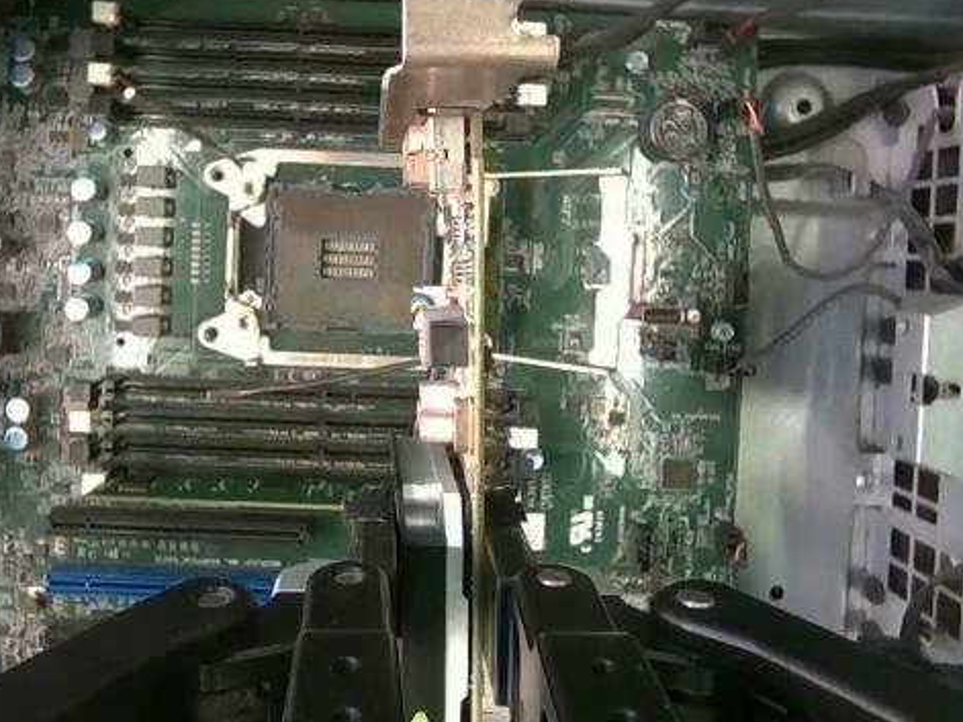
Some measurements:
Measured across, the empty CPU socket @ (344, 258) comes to 57 millimeters.
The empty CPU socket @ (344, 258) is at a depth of 282 millimeters.
